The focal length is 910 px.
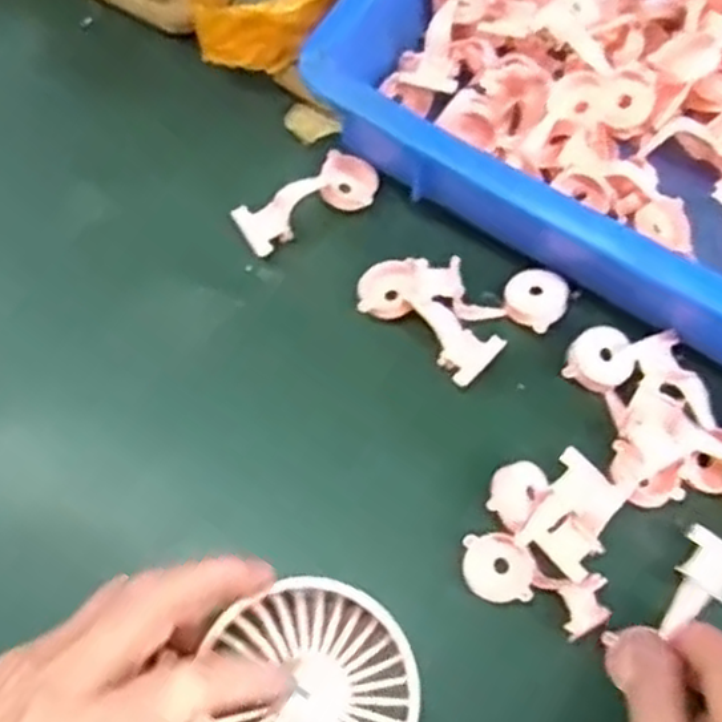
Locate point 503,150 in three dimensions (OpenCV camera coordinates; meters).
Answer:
(0.070, -0.103, 0.443)

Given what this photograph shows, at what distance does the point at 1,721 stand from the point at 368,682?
14.5 centimetres

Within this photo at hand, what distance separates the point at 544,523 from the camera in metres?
0.388

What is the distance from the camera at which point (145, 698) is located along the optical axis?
32.2cm

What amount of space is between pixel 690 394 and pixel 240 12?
285 millimetres

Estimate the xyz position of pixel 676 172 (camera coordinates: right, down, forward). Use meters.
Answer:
(0.162, -0.097, 0.466)

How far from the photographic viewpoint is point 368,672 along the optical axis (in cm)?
38.6

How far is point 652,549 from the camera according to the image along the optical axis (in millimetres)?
409

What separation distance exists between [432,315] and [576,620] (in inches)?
5.88

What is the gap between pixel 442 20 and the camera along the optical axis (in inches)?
17.79

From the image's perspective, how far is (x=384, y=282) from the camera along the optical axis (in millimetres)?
450

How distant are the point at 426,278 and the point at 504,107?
0.105 meters

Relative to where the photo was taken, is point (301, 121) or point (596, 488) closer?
point (596, 488)

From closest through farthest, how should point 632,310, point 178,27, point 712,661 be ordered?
point 712,661, point 632,310, point 178,27

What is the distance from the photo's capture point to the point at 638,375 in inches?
16.53

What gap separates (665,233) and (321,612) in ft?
0.799

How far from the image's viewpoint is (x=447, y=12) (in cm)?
45.1

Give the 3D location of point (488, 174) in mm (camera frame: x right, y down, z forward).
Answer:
(57, -83, 404)

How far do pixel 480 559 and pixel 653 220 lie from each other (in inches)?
7.27

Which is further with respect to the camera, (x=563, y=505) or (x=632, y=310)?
(x=632, y=310)

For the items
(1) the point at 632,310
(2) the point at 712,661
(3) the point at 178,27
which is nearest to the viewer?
(2) the point at 712,661

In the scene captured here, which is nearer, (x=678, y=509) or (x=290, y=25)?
(x=678, y=509)

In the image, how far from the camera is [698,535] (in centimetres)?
39.2
